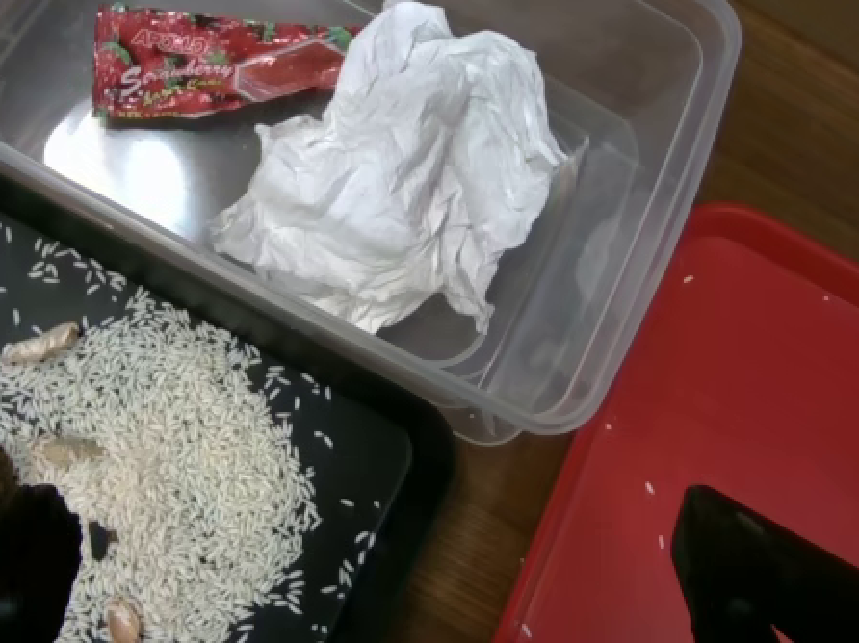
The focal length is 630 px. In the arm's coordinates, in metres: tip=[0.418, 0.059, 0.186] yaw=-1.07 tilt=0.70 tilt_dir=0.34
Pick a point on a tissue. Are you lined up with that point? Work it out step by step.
Tissue: pixel (386, 208)
Spot straight below the gripper: (317, 469)
Offset right in the image ≈ 0.024 m
Offset up in the image ≈ 0.109 m
Image right, in the arm's axes = (cos(yaw), sin(yaw)) = (cos(-1.07), sin(-1.07)) = (0.480, -0.877)
Image up, in the arm's axes = (-sin(yaw), cos(yaw)) = (0.877, 0.480)
Move = offset right × image right + offset up × image up = 0.024 × (0.480, -0.877) + 0.109 × (0.877, 0.480) = (0.107, 0.031) m
Goal = tip + move = (0.418, 0.059) + (0.107, 0.031) = (0.525, 0.090) m
Distance to move = √(0.107² + 0.031²) = 0.111 m
Lined up (within 0.02 m)? 0.111 ≥ 0.02, so no
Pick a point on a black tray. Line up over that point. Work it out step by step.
Black tray: pixel (386, 468)
Spot straight below the gripper: (317, 469)
Offset right in the image ≈ 0.031 m
Offset up in the image ≈ 0.001 m
Image right, in the arm's axes = (cos(yaw), sin(yaw)) = (cos(-1.07), sin(-1.07)) = (0.480, -0.877)
Image up, in the arm's axes = (-sin(yaw), cos(yaw)) = (0.877, 0.480)
Move = offset right × image right + offset up × image up = 0.031 × (0.480, -0.877) + 0.001 × (0.877, 0.480) = (0.016, -0.027) m
Goal = tip + move = (0.418, 0.059) + (0.016, -0.027) = (0.434, 0.032) m
Distance to move = √(0.016² + (-0.027)²) = 0.031 m
Lined up before the move (within 0.02 m)? 0.031 ≥ 0.02, so no
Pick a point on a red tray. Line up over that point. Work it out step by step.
Red tray: pixel (802, 395)
Spot straight below the gripper: (317, 469)
Offset right in the image ≈ 0.249 m
Offset up in the image ≈ 0.036 m
Image right, in the arm's axes = (cos(yaw), sin(yaw)) = (cos(-1.07), sin(-1.07)) = (0.480, -0.877)
Image up, in the arm's axes = (-sin(yaw), cos(yaw)) = (0.877, 0.480)
Move = offset right × image right + offset up × image up = 0.249 × (0.480, -0.877) + 0.036 × (0.877, 0.480) = (0.151, -0.201) m
Goal = tip + move = (0.418, 0.059) + (0.151, -0.201) = (0.569, -0.142) m
Distance to move = √(0.151² + (-0.201)²) = 0.251 m
Lined up before the move (within 0.02 m)? 0.251 ≥ 0.02, so no
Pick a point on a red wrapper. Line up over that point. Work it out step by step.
Red wrapper: pixel (185, 64)
Spot straight below the gripper: (317, 469)
Offset right in the image ≈ -0.069 m
Offset up in the image ≈ 0.190 m
Image right, in the arm's axes = (cos(yaw), sin(yaw)) = (cos(-1.07), sin(-1.07)) = (0.480, -0.877)
Image up, in the arm's axes = (-sin(yaw), cos(yaw)) = (0.877, 0.480)
Move = offset right × image right + offset up × image up = -0.069 × (0.480, -0.877) + 0.190 × (0.877, 0.480) = (0.134, 0.152) m
Goal = tip + move = (0.418, 0.059) + (0.134, 0.152) = (0.552, 0.211) m
Distance to move = √(0.134² + 0.152²) = 0.203 m
Lined up before the move (within 0.02 m)? 0.203 ≥ 0.02, so no
